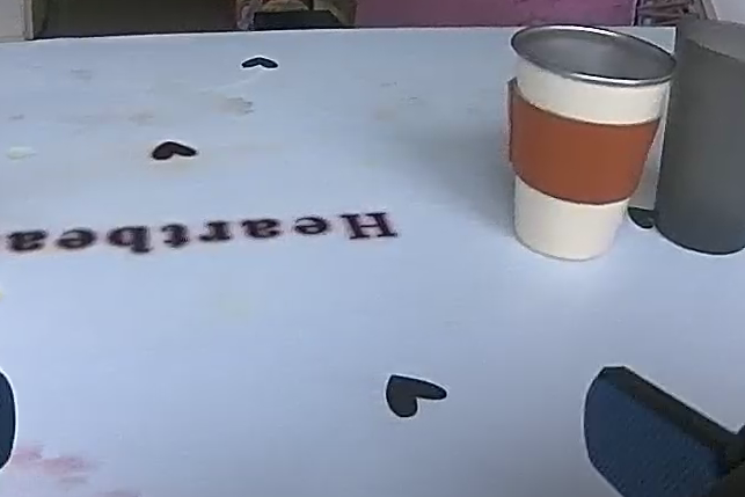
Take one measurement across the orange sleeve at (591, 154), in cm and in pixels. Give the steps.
True size ≈ 6.9 cm
Edge pixels: (509, 136), (643, 166)
Size in pixels = √((643 - 509)² + (166 - 136)²) = 137 px
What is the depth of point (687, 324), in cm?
37.6
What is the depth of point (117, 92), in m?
0.62
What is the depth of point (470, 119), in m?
0.59
